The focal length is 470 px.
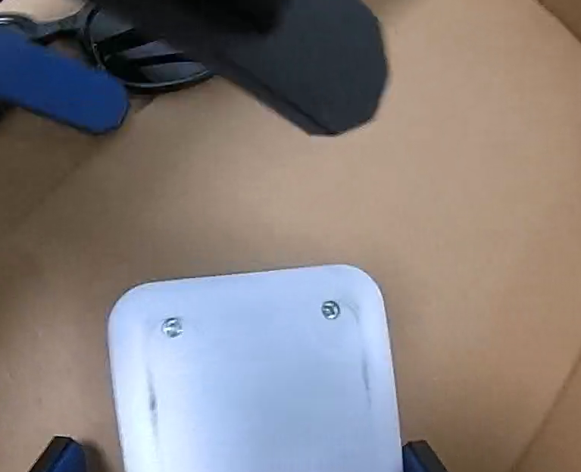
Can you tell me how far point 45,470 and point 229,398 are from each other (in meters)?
0.049

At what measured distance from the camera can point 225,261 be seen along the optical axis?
0.134 meters

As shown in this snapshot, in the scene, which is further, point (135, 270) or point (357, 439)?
point (135, 270)

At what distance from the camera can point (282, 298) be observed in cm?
10.2

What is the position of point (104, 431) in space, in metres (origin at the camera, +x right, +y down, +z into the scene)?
(-0.051, 0.053, 0.114)

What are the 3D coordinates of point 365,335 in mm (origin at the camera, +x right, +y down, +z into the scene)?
(17, 22, 103)

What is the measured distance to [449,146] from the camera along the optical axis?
16.1 centimetres

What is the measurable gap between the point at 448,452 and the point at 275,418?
0.226 feet

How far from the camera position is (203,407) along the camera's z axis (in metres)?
0.092

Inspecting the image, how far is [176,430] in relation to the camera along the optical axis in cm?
8.9

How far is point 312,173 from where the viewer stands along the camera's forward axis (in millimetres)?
147

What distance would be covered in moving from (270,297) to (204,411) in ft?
0.093

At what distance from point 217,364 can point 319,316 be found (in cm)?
2.5

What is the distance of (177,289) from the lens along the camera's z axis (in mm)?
99

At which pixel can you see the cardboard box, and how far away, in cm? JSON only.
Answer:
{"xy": [504, 156], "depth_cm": 16.6}

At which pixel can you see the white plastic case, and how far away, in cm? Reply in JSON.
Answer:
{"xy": [261, 467], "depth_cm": 9.0}

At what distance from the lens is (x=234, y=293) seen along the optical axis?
0.101m
